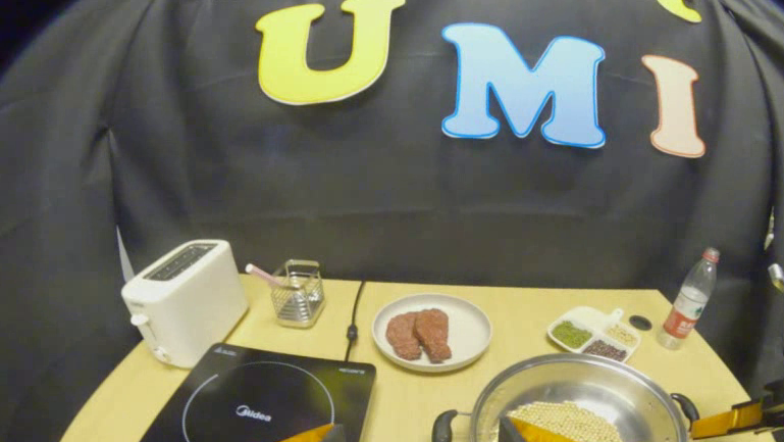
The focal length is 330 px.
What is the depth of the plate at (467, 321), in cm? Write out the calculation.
True size ~ 21.9 cm
Edges: (372, 332), (490, 332)
Size in pixels = 490 - 372 = 118 px
Distance = focal length * true size / size in pixels = 330 * 21.9 / 118 = 61.2 cm
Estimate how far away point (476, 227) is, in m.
0.72
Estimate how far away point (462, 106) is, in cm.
59.5
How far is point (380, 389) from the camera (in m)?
0.47
